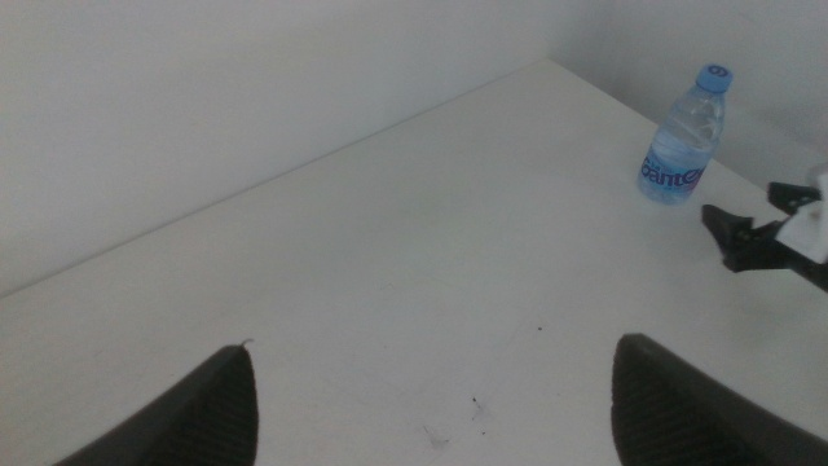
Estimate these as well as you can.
Q: How long is it, the bottle at column 682, row 135?
A: 6.3 inches
B: 3.2 inches
A: A
Q: Do you know how wide the bottle at column 682, row 135 is?
A: 4.7 inches
B: 2.4 inches
A: B
